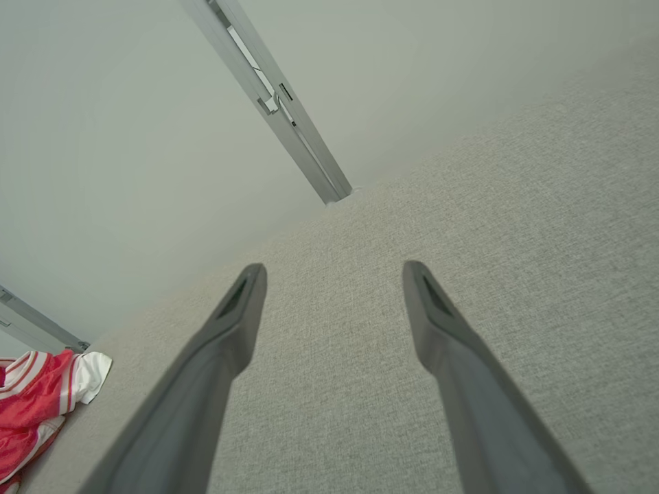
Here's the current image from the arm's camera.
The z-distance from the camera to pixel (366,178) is 75 cm.
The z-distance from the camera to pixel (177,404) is 6 cm.
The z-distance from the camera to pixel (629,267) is 19 cm.
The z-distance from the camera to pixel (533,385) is 17 cm.
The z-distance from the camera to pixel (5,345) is 88 cm.
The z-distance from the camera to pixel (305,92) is 65 cm.
